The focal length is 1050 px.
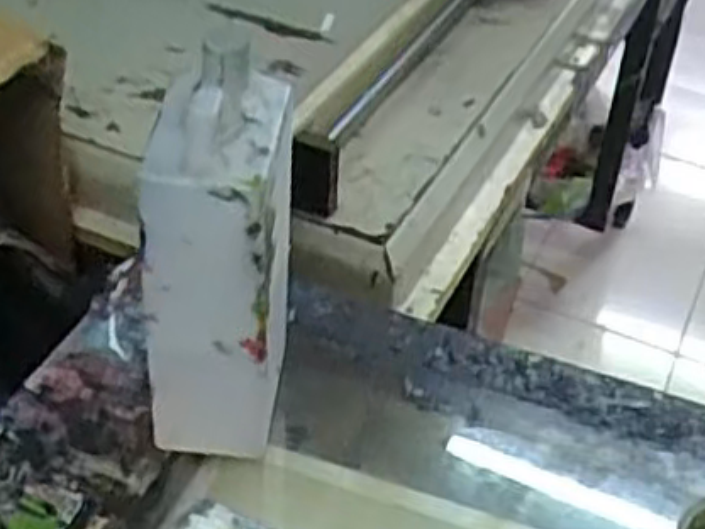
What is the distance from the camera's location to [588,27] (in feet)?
3.437

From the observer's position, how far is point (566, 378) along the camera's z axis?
63.4cm

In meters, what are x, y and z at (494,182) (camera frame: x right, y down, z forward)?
(0.119, -0.069, 0.883)

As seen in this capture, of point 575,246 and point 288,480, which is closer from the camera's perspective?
point 288,480

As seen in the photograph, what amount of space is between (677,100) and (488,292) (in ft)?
2.728

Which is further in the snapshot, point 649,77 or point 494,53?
point 649,77

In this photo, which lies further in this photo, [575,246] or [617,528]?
[575,246]

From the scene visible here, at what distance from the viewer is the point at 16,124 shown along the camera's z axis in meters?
0.738

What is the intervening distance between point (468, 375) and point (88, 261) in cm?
33.4

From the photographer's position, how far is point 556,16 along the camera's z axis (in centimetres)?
98.4

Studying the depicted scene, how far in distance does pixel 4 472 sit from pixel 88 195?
33.0 cm

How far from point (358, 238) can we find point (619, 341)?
3.727ft

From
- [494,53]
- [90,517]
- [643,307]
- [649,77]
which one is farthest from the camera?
[643,307]

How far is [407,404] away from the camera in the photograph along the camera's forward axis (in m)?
0.621

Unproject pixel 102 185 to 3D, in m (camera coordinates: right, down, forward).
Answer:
(-0.189, -0.060, 0.804)

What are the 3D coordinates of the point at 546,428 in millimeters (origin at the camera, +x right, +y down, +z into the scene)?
(114, 96, 614)

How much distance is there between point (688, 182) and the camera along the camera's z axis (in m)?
2.354

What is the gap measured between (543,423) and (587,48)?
0.550 metres

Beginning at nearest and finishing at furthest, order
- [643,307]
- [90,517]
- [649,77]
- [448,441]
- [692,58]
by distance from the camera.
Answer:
[90,517]
[448,441]
[649,77]
[643,307]
[692,58]

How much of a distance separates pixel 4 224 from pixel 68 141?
0.257 ft

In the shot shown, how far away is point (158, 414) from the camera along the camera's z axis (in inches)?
22.14

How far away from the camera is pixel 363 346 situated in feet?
2.143

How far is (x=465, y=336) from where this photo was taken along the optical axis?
0.656 m
